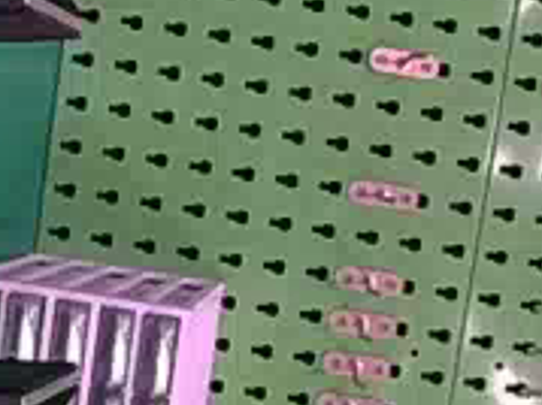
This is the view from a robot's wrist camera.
1. The spot at [283, 125]: less than 370 millimetres from camera?
Nope
2. Say the depth of the spot at [319, 173]. (in millimetres) No need to be exact.
740 millimetres
3. Work out how far the spot at [280, 170] is from the camera's viewpoint. (in millimetres) No need to be exact.
745 millimetres
4. Need the closer of the spot at [19, 285] and the spot at [292, 179] to the camera.
The spot at [19, 285]
